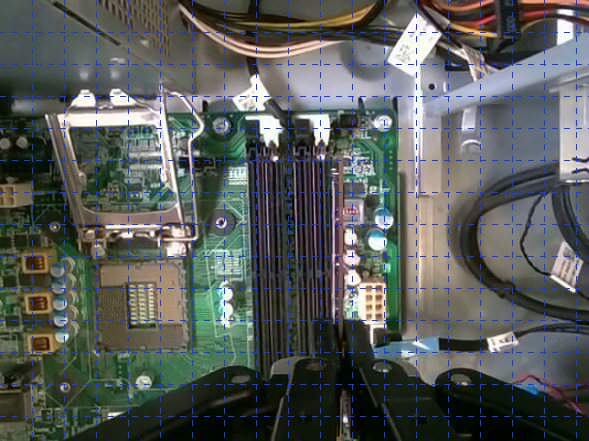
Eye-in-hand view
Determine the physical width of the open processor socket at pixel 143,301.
approximately 40 millimetres

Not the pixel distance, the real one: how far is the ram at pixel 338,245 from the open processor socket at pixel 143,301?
approximately 93 millimetres

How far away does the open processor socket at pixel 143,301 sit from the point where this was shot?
approximately 208 millimetres

